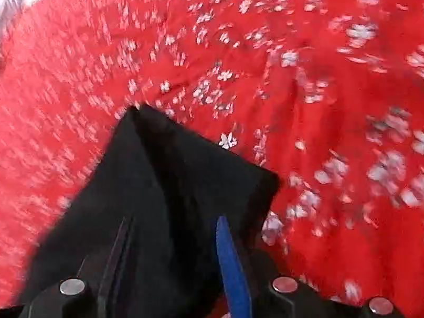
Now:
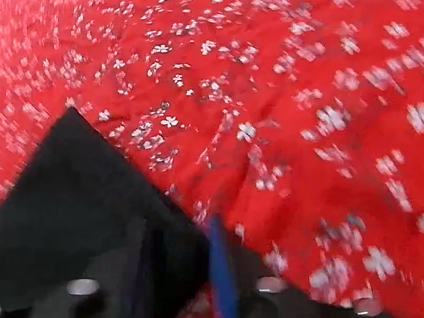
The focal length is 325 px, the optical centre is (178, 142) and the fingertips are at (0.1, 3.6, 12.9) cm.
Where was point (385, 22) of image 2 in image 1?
out of view
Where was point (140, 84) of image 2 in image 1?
[193, 52]
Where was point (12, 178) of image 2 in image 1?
[89, 164]
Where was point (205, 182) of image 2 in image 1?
[262, 112]
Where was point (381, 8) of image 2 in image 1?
out of view
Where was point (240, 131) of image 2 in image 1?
[284, 59]
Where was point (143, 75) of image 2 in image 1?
[193, 43]
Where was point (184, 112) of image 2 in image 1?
[235, 63]
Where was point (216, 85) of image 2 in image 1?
[259, 35]
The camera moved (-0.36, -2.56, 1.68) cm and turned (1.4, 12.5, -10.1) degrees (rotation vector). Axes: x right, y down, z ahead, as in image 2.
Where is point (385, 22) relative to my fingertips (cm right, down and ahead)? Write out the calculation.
Same point in image 1: out of view, so can't triangulate
Depth by eye ≈ 14.3 cm
Right of the camera ≈ 11.4 cm
Down from the camera ≈ -6.6 cm
From the fingertips = (right, down, depth) - fingertips = (11.4, -6.6, 14.3) - (0.1, 3.6, 12.9) = (11.3, -10.2, 1.4) cm
Is that point where the fingertips would close? no
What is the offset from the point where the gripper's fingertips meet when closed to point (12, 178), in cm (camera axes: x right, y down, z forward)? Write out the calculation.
Same point in image 1: (89, 164)
Lens distortion: too large to triangulate
Depth by eye ≈ 25.1 cm
Right of the camera ≈ -14.2 cm
Down from the camera ≈ 3.0 cm
From the fingertips = (right, down, depth) - fingertips = (-14.2, 3.0, 25.1) - (0.1, 3.6, 12.9) = (-14.3, -0.6, 12.2) cm
Is that point where the fingertips would close? no
